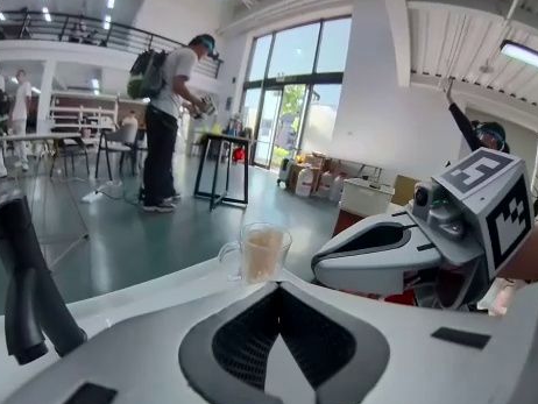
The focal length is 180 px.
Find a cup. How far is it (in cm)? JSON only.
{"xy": [260, 250], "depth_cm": 26.2}
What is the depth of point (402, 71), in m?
2.133
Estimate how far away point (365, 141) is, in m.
3.174
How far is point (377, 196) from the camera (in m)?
0.772
